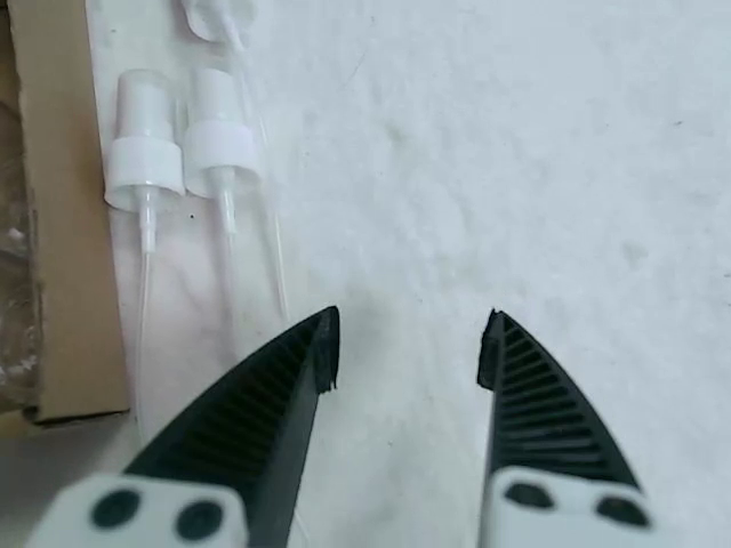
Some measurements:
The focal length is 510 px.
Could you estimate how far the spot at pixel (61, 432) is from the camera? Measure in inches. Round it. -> 6 in
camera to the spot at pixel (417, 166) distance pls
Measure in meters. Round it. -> 0.19 m
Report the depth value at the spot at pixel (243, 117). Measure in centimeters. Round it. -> 18 cm
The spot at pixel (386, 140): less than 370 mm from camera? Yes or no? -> Yes
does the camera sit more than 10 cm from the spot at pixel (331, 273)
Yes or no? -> Yes
